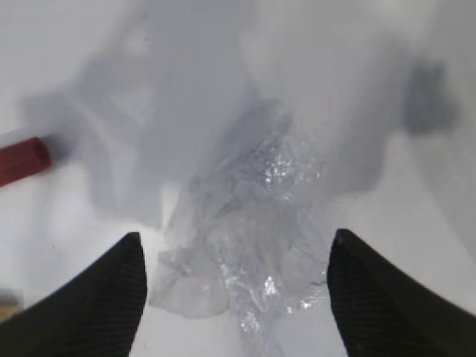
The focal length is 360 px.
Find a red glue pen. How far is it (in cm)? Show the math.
Position in the image: (21, 159)
Edges: (16, 143), (27, 177)
Apparent span = √((27 − 16)² + (177 − 143)²) = 36 px
True span ≈ 1.2 cm
Depth = focal length × true span / apparent span = 360 × 1.2 / 36 = 12.0 cm
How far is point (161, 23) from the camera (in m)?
0.125
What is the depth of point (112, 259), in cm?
9.7
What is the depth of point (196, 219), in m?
0.143
